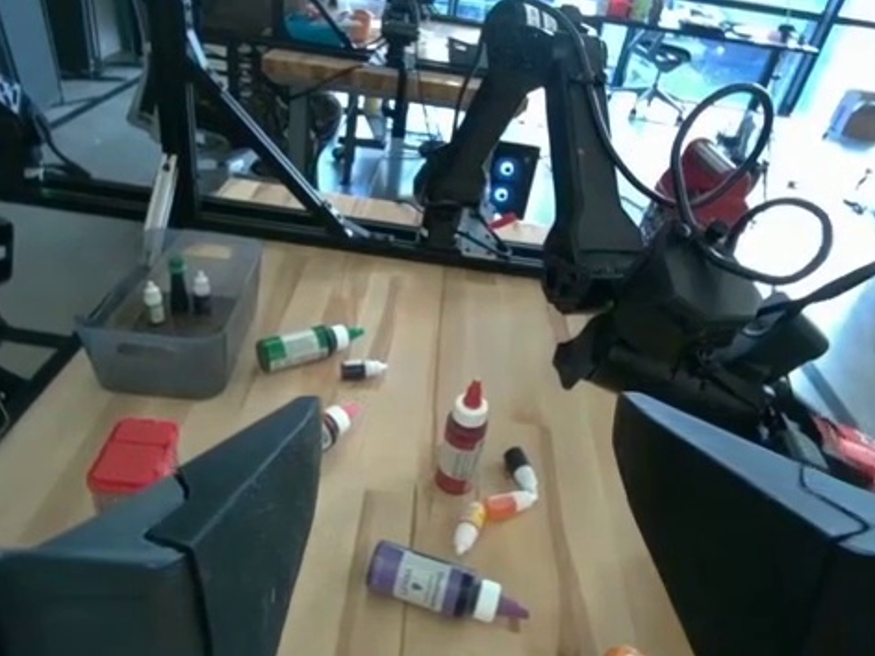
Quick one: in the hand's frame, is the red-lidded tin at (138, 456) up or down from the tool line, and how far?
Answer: Down 0.182 m.
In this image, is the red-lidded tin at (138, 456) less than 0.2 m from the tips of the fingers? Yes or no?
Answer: No.
